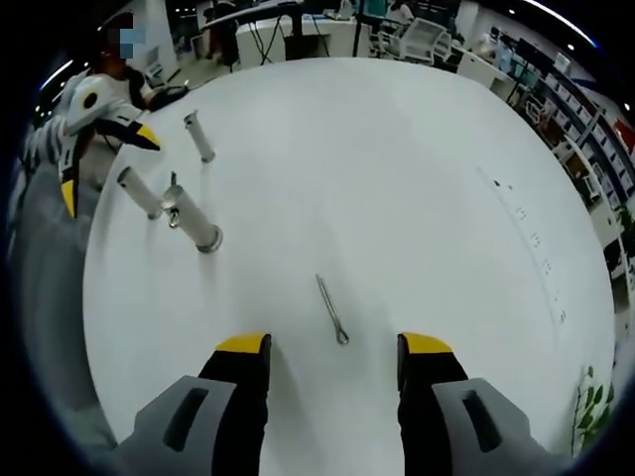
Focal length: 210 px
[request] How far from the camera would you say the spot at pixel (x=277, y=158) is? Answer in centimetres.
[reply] about 20.5 cm
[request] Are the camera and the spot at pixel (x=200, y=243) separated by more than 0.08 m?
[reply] yes
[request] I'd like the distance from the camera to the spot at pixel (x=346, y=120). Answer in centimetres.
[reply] about 24.1 cm
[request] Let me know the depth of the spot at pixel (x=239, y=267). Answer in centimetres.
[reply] about 15.4 cm
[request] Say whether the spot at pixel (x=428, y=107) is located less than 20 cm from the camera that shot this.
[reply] no
